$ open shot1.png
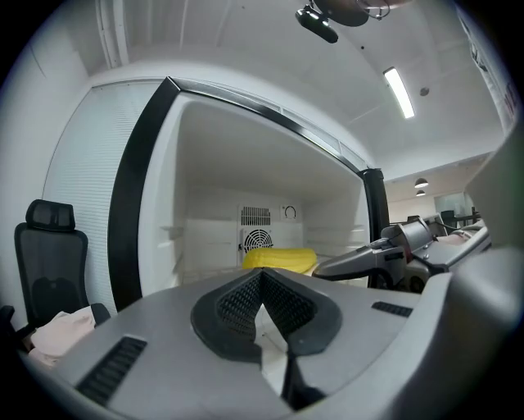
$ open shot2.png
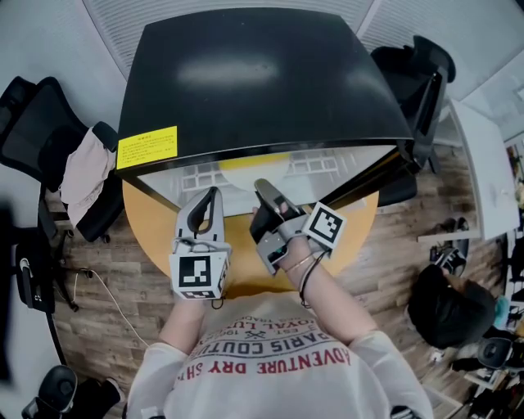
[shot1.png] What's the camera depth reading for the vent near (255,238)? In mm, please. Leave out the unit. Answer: 306
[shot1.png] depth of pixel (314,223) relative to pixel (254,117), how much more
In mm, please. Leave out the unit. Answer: 256
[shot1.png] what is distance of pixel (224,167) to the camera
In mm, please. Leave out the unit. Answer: 174
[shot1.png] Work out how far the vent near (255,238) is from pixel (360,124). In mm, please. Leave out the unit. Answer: 3149
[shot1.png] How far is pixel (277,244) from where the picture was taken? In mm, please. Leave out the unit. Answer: 339
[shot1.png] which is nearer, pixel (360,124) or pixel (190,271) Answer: pixel (190,271)
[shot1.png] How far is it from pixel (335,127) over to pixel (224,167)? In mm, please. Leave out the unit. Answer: 2352
